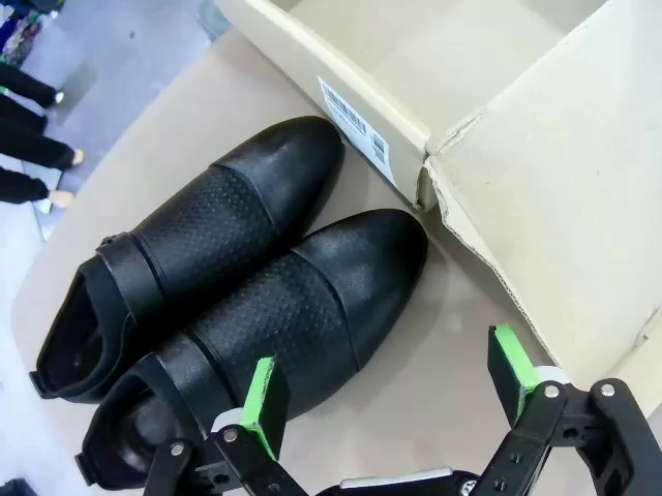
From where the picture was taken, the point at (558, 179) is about 0.13 meters away.
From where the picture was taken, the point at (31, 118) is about 1.45 meters away.
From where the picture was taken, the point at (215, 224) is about 0.21 meters away.
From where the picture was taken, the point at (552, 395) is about 0.09 meters away.
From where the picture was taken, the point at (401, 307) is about 0.23 meters away.
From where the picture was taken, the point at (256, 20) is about 0.17 meters away.
